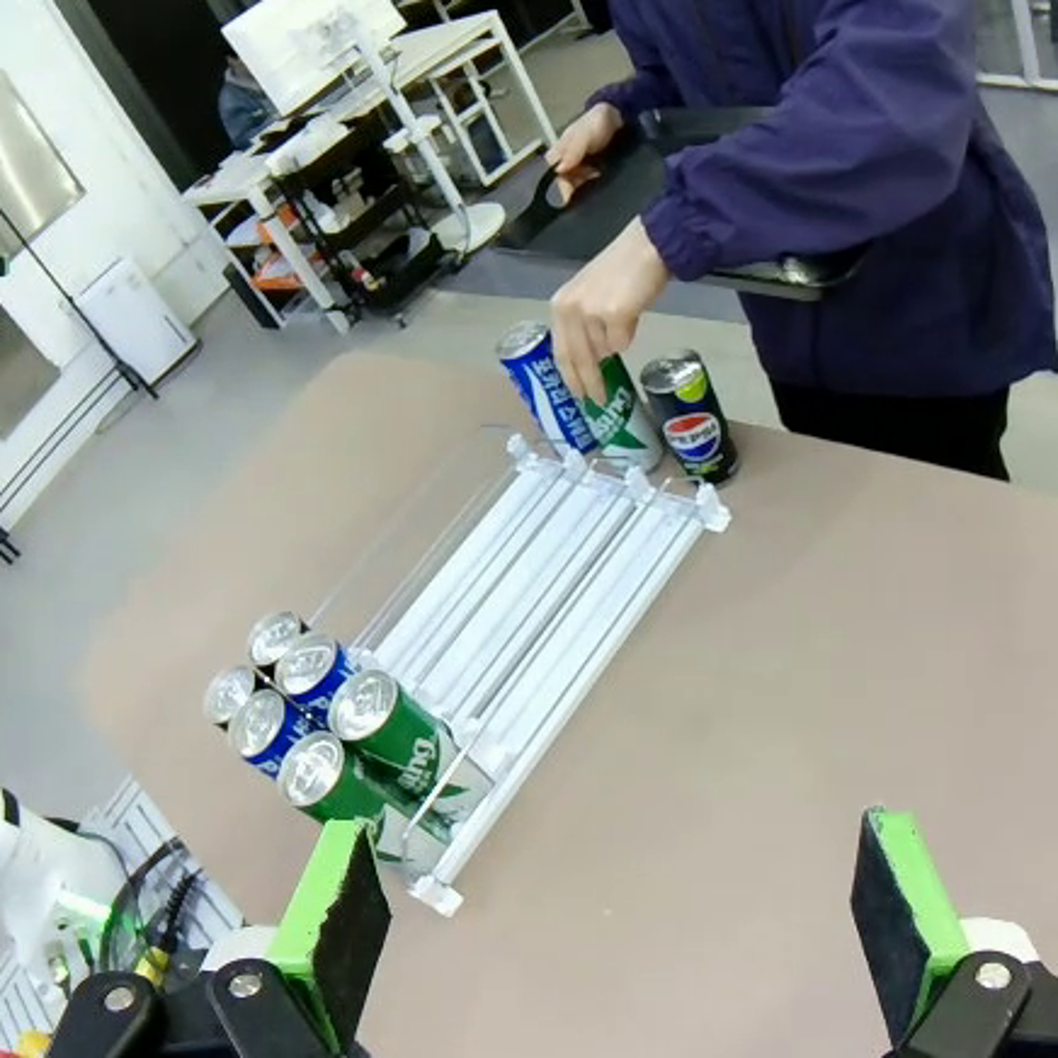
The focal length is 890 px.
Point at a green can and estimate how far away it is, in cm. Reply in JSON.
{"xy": [406, 746], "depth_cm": 54.1}
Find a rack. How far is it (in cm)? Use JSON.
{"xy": [508, 617], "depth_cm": 72.3}
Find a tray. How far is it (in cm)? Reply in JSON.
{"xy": [573, 231], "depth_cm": 88.0}
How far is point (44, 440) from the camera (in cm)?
346.9
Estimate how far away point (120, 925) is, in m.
0.830
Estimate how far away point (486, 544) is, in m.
0.790
